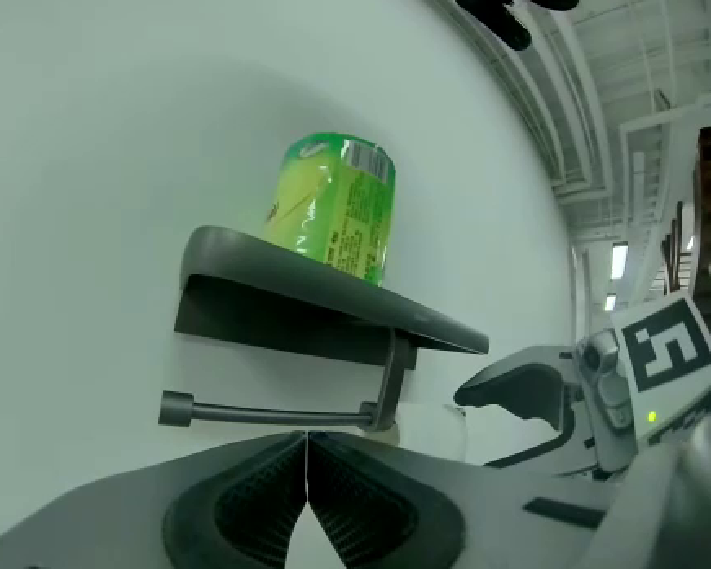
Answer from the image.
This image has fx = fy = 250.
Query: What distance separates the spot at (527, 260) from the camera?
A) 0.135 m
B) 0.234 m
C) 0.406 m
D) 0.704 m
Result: D
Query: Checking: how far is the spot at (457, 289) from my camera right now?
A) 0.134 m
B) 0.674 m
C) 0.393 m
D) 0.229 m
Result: C
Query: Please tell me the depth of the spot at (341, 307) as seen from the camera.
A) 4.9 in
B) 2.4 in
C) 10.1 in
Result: A
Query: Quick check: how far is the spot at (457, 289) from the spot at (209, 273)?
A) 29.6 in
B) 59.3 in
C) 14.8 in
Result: C
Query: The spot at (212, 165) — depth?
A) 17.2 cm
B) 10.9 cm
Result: A
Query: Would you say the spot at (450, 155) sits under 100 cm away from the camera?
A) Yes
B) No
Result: A
